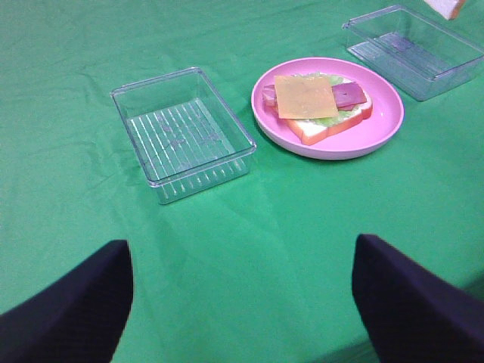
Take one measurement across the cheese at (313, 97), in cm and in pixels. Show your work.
Physical size ≈ 8.0 cm
Edges: (277, 97), (333, 97)
Size in the image = 333 - 277 = 56 px
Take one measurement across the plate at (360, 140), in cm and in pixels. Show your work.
Physical size ≈ 20.8 cm
Edges: (252, 108), (403, 108)
Size in the image = 403 - 252 = 151 px
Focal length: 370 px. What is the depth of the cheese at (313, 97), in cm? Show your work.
Depth = focal length * physical size / size in the image = 370 * 8.0 / 56 = 52.9 cm
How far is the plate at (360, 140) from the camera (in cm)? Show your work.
Depth = focal length * physical size / size in the image = 370 * 20.8 / 151 = 51.0 cm
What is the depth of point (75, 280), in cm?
9.0
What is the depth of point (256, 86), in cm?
54.7
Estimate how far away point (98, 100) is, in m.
0.580
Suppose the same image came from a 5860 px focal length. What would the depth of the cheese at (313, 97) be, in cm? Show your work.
Depth = focal length * physical size / size in the image = 5860 * 8.0 / 56 = 837.1 cm
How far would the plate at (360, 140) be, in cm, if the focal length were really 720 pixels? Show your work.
Depth = focal length * physical size / size in the image = 720 * 20.8 / 151 = 99.2 cm
